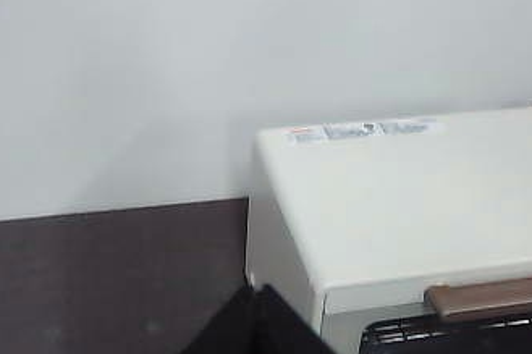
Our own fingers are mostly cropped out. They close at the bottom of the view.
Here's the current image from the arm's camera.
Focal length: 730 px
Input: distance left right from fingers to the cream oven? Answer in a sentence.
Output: The left-right offset of the cream oven with respect to the end effector is 17.4 cm right.
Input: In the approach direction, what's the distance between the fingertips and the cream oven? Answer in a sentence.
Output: The remaining forward travel before the fingers are even with the cream oven is 36.5 cm.
